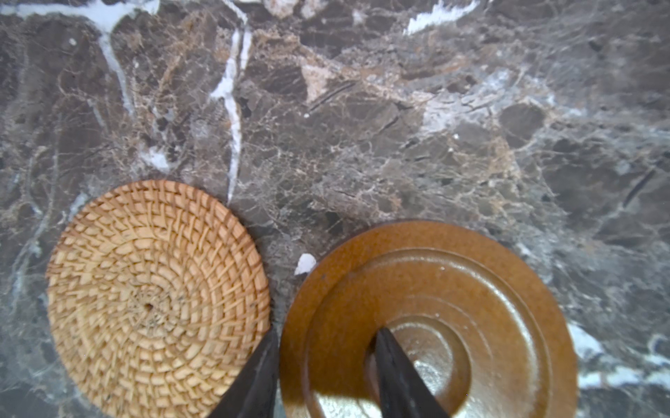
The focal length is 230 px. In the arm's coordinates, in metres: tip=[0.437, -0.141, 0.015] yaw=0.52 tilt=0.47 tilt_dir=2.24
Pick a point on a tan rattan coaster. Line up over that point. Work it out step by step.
Tan rattan coaster: at (159, 295)
Where the gripper would land: (324, 343)
Gap right in the image ≈ -0.074 m
Gap up in the image ≈ 0.014 m
Image right, in the arm's axes = (cos(yaw), sin(yaw)) = (cos(0.52), sin(0.52)) = (0.868, 0.497)
Image up, in the arm's axes = (-sin(yaw), cos(yaw)) = (-0.497, 0.868)
Move = gap right · image right + gap up · image up = -0.074 · (0.868, 0.497) + 0.014 · (-0.497, 0.868) = (-0.071, -0.025) m
New position = tip + move = (0.437, -0.141) + (-0.071, -0.025) = (0.366, -0.166) m
Length of the move = √((-0.071)² + (-0.025)²) = 0.075 m
Already lined up (within 0.02 m)? 0.075 ≥ 0.02, so no
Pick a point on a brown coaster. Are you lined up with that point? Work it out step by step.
Brown coaster: at (422, 277)
Where the gripper would land: (324, 343)
Gap right in the image ≈ 0.037 m
Gap up in the image ≈ 0.026 m
Image right, in the arm's axes = (cos(yaw), sin(yaw)) = (cos(0.52), sin(0.52)) = (0.868, 0.497)
Image up, in the arm's axes = (-sin(yaw), cos(yaw)) = (-0.497, 0.868)
Move = gap right · image right + gap up · image up = 0.037 · (0.868, 0.497) + 0.026 · (-0.497, 0.868) = (0.019, 0.041) m
New position = tip + move = (0.437, -0.141) + (0.019, 0.041) = (0.456, -0.100) m
Length of the move = √(0.019² + 0.041²) = 0.045 m
Lined up (within 0.02 m)? 0.045 ≥ 0.02, so no
